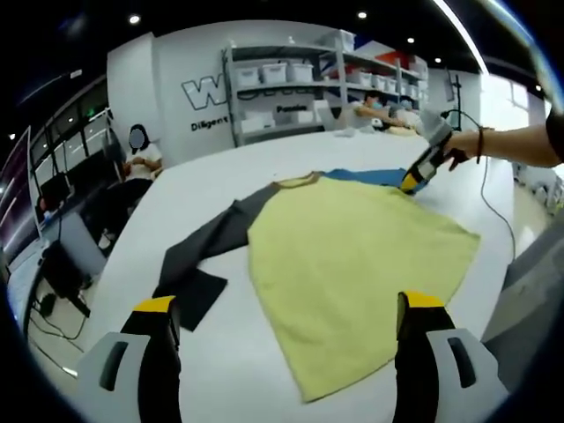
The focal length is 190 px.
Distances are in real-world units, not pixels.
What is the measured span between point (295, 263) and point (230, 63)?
217.2 centimetres

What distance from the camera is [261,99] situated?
239.0 cm

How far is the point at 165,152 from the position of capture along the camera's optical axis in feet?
6.933

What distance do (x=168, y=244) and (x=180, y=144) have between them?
2.437 meters

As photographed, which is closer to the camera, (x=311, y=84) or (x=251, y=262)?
(x=251, y=262)

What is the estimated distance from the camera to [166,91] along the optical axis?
174.9cm

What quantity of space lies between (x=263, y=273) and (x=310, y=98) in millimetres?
3149

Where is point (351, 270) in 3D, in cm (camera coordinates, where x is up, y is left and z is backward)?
(-7.8, -8.4, -22.3)

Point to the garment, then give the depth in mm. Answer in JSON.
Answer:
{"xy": [352, 256], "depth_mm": 244}

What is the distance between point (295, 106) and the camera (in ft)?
8.677

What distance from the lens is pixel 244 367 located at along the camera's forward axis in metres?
0.134

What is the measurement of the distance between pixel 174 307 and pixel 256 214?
281 mm

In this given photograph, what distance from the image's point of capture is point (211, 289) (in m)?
0.220

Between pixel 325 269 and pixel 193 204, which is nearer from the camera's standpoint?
pixel 325 269

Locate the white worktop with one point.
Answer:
(229, 370)

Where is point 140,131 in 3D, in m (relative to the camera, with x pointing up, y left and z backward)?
(0.868, 1.595, -1.458)

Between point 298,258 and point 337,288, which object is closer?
point 337,288

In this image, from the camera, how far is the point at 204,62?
179.4cm

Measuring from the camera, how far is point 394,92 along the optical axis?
2512 mm
